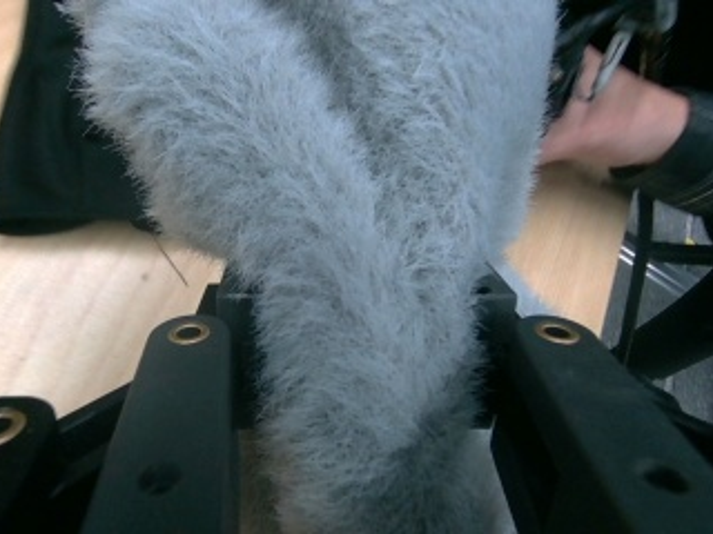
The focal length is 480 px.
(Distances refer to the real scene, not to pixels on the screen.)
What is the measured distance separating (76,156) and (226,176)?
19.1 cm

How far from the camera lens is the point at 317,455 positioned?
0.077 m

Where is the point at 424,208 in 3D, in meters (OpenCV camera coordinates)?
(0.011, -0.010, 0.081)

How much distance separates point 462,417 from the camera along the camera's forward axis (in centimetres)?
8.2

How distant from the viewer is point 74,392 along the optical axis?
19.4 centimetres

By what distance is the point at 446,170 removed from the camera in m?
0.081

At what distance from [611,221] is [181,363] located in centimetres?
36.3

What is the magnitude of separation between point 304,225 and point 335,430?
0.109 ft

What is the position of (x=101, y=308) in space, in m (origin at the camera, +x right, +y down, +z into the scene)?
(-0.118, 0.019, 0.213)

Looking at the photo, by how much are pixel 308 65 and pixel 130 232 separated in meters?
0.185

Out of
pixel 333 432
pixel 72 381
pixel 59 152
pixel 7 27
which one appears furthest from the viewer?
pixel 7 27

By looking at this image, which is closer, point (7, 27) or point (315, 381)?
point (315, 381)

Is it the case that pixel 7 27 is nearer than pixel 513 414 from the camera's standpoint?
No

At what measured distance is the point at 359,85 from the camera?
80mm

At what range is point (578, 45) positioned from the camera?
9.18 inches

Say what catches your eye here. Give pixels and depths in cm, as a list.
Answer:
- sock (344, 223): 7.8 cm

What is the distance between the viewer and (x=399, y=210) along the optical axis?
0.081 metres

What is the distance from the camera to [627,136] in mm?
279
